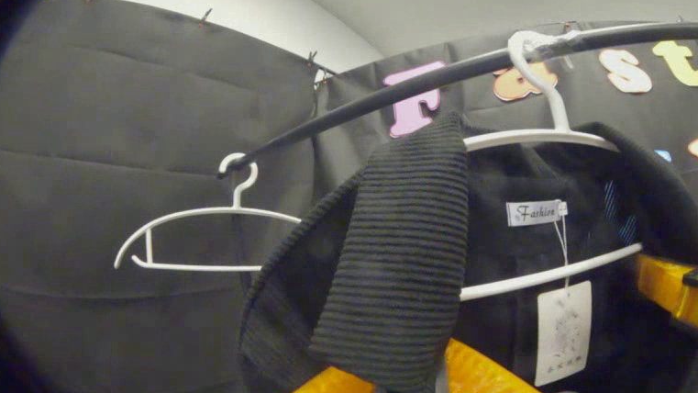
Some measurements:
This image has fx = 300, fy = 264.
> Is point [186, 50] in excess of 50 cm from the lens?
yes
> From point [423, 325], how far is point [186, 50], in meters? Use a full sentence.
The distance separating point [423, 325] and point [186, 50] is roughly 1.282 m.
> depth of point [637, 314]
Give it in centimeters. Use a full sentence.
The estimated depth of point [637, 314] from the camera is 12.4 cm.
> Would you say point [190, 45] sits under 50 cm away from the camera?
no
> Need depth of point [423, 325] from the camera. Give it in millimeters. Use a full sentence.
The range from the camera to point [423, 325] is 84 mm.
